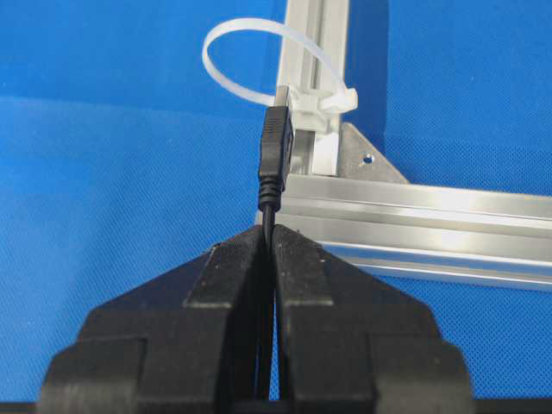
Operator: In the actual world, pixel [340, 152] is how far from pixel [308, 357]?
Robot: 166 mm.
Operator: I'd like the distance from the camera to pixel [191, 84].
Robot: 280 mm.
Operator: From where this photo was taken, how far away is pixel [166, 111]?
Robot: 273 mm.
